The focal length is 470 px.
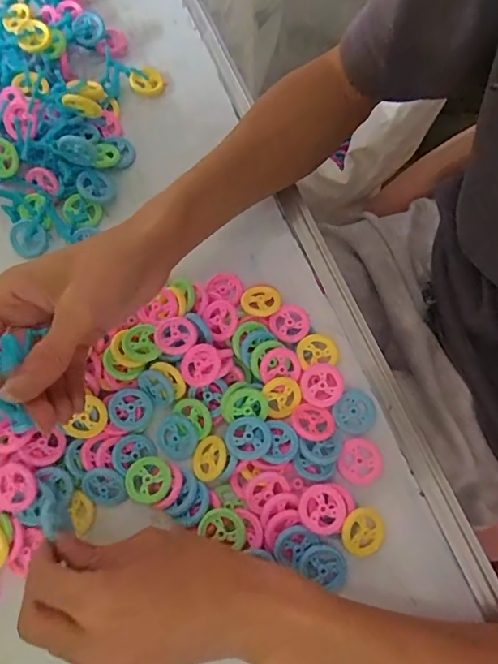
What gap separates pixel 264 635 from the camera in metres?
0.240

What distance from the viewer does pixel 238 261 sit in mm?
384

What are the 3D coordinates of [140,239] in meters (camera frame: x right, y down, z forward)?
(-0.061, -0.052, 0.267)

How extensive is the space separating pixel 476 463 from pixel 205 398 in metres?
0.238

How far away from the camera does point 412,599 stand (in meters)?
0.333

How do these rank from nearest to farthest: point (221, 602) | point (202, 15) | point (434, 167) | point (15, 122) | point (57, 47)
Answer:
1. point (221, 602)
2. point (15, 122)
3. point (57, 47)
4. point (202, 15)
5. point (434, 167)

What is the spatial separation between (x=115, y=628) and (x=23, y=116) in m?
0.366

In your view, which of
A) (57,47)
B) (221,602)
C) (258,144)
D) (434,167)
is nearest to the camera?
(221,602)

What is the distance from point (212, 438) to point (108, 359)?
3.62 inches

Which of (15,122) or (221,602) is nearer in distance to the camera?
(221,602)

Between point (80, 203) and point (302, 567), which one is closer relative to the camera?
point (302, 567)

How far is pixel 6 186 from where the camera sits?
0.392m

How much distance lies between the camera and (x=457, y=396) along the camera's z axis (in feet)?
1.373

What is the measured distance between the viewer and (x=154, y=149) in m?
0.421

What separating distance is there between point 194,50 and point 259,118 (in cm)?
17.2

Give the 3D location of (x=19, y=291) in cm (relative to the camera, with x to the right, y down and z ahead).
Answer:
(-12.4, -2.2, 25.6)

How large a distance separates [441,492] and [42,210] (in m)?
0.396

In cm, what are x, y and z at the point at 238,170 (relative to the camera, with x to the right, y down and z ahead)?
(-0.7, -10.8, 31.7)

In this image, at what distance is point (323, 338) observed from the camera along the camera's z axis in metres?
0.343

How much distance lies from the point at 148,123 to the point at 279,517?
34.9 centimetres

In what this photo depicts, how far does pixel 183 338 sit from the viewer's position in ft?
1.089

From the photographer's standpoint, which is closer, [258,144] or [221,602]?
[221,602]

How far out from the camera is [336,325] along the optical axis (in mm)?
368
